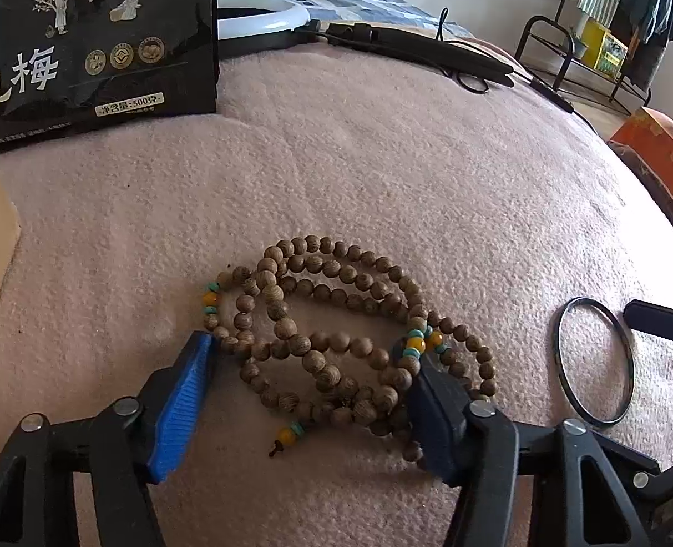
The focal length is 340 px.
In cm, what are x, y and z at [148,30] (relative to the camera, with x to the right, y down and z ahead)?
(-10.5, -14.0, 13.8)

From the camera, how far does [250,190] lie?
0.155 m

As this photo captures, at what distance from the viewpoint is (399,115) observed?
8.72 inches

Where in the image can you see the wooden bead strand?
[345, 341]

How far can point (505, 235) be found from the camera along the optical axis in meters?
0.167

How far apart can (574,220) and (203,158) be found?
0.775ft

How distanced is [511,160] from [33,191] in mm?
313

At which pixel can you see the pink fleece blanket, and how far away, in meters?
[356, 169], 0.176 meters

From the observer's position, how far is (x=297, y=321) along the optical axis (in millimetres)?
123

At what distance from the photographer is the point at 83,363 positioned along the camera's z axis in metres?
0.095

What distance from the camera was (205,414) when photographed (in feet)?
0.318

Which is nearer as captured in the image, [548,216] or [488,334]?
[488,334]

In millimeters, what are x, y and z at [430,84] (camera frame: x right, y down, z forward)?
(90, -170, 270)

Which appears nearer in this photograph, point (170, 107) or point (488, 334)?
point (488, 334)

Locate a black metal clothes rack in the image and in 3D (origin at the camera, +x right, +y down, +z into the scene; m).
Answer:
(567, 61), at (1.158, -0.976, 1.130)

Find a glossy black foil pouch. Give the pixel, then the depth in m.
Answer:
(79,22), 0.118 m

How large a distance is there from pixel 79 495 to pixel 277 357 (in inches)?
3.38

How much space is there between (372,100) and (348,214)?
0.125 metres

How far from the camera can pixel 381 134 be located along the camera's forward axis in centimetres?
20.2

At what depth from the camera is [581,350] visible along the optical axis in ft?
0.436

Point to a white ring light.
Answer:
[259, 20]

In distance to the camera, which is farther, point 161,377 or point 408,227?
point 408,227
